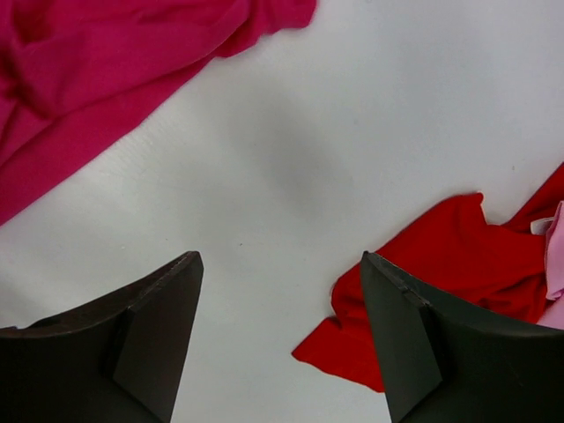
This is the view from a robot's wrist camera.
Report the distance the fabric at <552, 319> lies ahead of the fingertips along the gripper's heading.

7.4 cm.

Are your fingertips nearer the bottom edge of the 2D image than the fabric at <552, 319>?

No.

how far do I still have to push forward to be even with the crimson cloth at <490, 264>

9.3 cm.

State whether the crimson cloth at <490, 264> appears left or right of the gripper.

Right.

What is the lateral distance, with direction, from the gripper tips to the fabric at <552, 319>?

29.4 cm to the right.

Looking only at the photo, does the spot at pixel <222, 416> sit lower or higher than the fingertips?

Lower.

